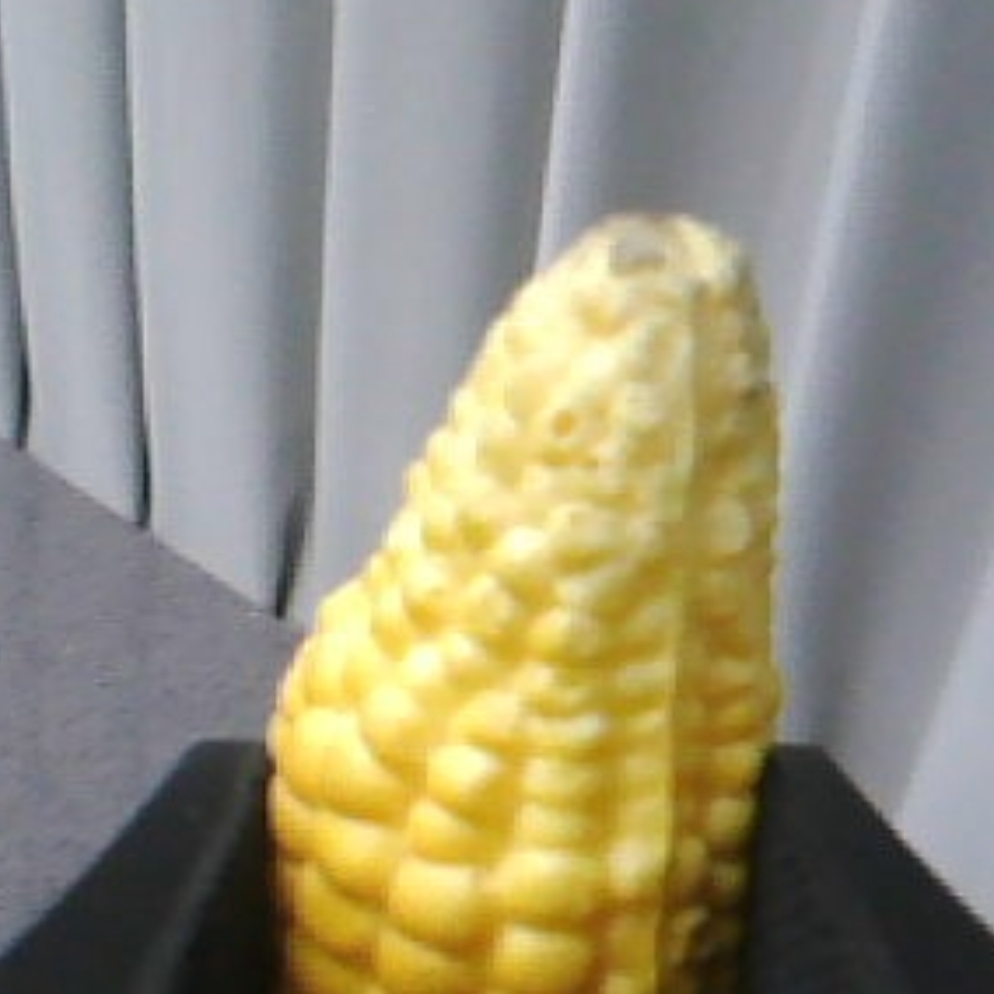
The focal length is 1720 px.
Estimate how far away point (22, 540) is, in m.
1.020
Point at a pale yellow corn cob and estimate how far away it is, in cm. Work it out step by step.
Location: (526, 712)
Edge pixels: (279, 767), (751, 789)
Apparent size = √((751 − 279)² + (789 − 767)²) = 473 px
Actual size ≈ 2.9 cm
Depth = focal length × actual size ÷ apparent size = 1720 × 2.9 ÷ 473 = 10.5 cm
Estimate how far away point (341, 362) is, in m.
0.815
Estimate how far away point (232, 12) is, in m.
0.765
